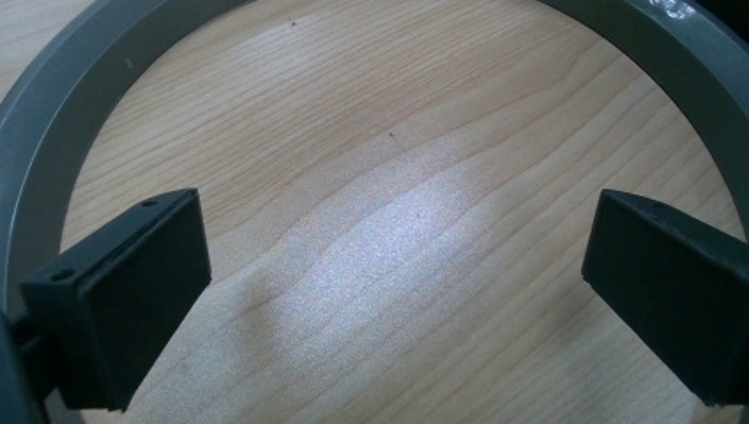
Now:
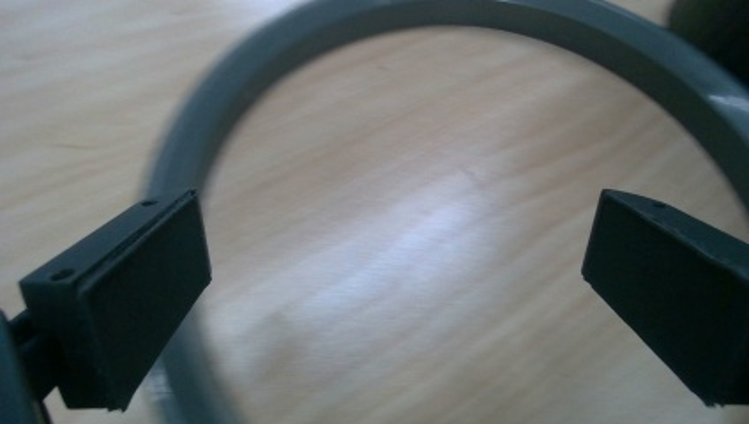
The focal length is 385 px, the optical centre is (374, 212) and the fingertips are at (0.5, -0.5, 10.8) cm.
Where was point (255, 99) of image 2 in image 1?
[137, 68]
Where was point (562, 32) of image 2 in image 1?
out of view
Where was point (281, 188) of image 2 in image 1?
[167, 168]
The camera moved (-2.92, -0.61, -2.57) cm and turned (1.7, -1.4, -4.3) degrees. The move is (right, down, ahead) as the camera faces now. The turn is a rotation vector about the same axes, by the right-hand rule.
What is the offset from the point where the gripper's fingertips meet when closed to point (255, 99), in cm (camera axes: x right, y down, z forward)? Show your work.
Same point in image 1: (137, 68)
Lens distortion: small
With the camera's turn undone = (137, 68) rotated by (-1.7, 1.4, 4.3) degrees = (163, 66)
Disparity in x = 163 - 255 = -92 px
Pixels from centre = 163 - 374 = -211 px
Depth = (focal length × move right - pixels from centre × move ahead) / disparity = (385 × (-2.92) - (-211) × (-2.57)) / (-92) = (-1124.2 - 542.27) / (-92) = -1666.47 / (-92) = 18.1 cm
Right of the camera = (x - centre x) × depth / focal length = (255 - 374) × 18.1 / 385 = -5.6 cm
Down from the camera = (y - centre y) × depth / focal length = (99 - 212) × 18.1 / 385 = -5.3 cm
Offset = (right, down, depth) - fingertips = (-5.6, -5.3, 18.1) - (0.5, -0.5, 10.8) = (-6.1, -4.8, 7.3) cm
Between the fingers? no
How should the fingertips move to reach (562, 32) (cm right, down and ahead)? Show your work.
Same point in image 1: out of view, so can't triangulate
Depth ≈ 19.7 cm
Right of the camera ≈ 9.8 cm
Down from the camera ≈ -9.3 cm
Offset = (right, down, depth) - fingertips = (9.8, -9.3, 19.7) - (0.5, -0.5, 10.8) = (9.3, -8.8, 8.9) cm
Between the fingers? no
